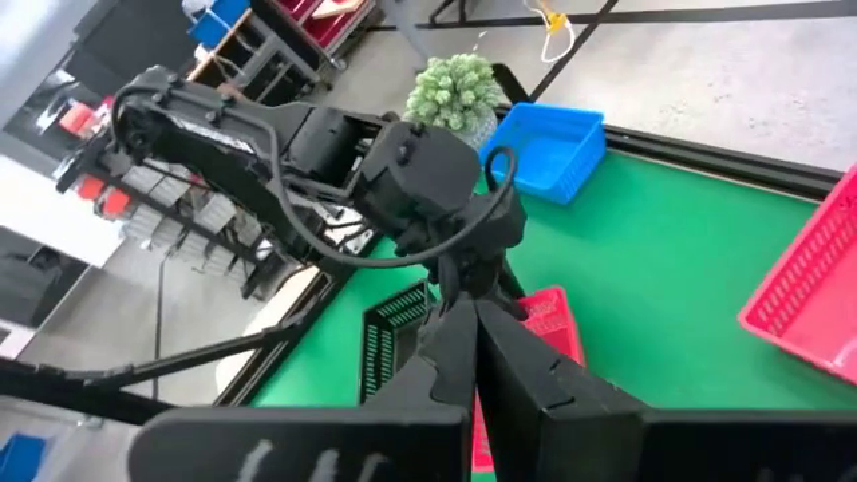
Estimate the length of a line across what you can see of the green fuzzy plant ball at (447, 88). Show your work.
Real size ≈ 12.5 cm
Edge pixels: (416, 81), (500, 101)
Size in the image = sqrt((500 - 416)^2 + (101 - 81)^2) = 86 px
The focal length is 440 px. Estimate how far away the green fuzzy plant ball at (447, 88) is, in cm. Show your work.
Distance from the camera = focal length * real size / size in the image = 440 * 12.5 / 86 = 64.0 cm
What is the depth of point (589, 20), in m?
2.16
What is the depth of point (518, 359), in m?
0.07
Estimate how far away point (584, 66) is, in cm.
199.8
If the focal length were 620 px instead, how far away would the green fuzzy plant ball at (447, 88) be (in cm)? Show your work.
Distance from the camera = focal length * real size / size in the image = 620 * 12.5 / 86 = 90.1 cm
